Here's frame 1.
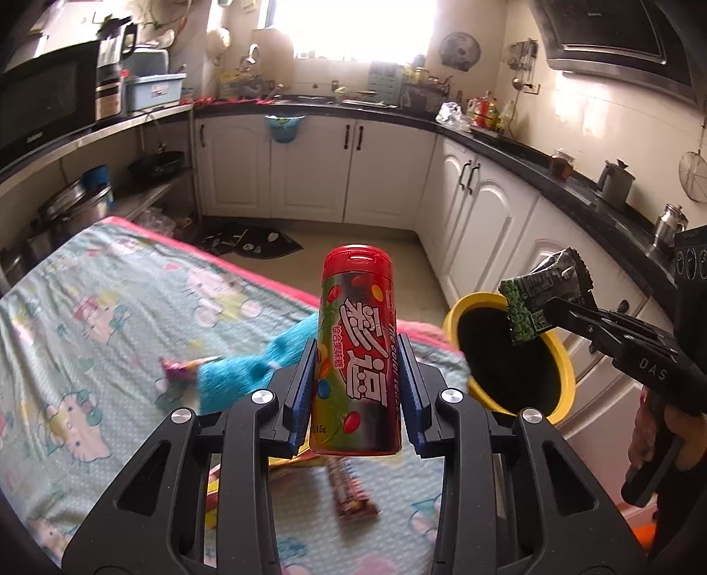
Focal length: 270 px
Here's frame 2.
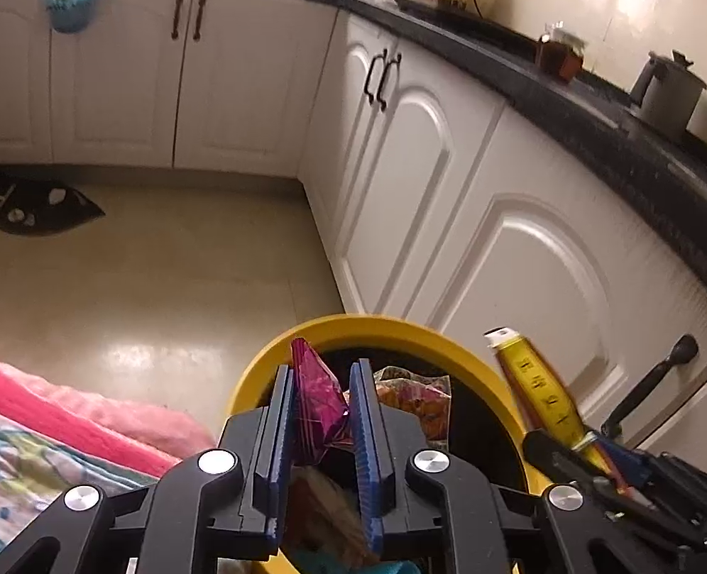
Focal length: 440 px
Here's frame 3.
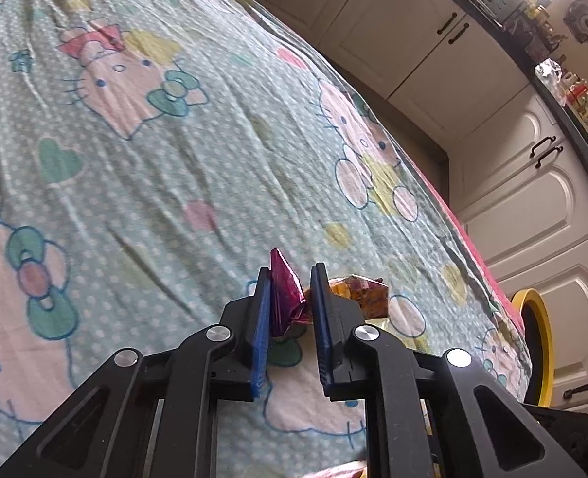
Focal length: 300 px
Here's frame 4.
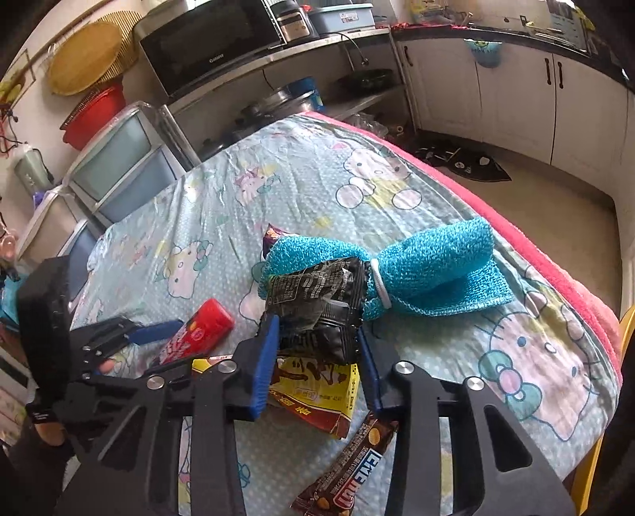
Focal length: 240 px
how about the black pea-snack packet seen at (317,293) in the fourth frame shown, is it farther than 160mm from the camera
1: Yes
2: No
2: No
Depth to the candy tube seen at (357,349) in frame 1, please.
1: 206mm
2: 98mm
2: 98mm
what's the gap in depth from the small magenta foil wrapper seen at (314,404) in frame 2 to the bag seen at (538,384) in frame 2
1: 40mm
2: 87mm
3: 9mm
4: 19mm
2: 87mm
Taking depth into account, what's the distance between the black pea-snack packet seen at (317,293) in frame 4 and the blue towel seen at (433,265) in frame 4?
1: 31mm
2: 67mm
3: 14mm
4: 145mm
2: 67mm
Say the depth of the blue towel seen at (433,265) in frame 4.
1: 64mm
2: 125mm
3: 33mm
2: 125mm
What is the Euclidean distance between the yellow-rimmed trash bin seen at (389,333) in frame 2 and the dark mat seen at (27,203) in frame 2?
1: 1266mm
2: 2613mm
1: 1266mm
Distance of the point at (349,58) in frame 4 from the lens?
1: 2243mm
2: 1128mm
2: 1128mm
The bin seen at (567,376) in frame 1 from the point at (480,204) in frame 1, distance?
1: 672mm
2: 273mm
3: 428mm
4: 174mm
1: 672mm
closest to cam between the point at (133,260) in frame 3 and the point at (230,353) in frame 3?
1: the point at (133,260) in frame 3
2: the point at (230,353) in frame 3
2: the point at (230,353) in frame 3
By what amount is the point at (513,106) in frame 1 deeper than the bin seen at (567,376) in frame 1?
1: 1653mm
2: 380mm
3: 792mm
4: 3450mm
3: 792mm
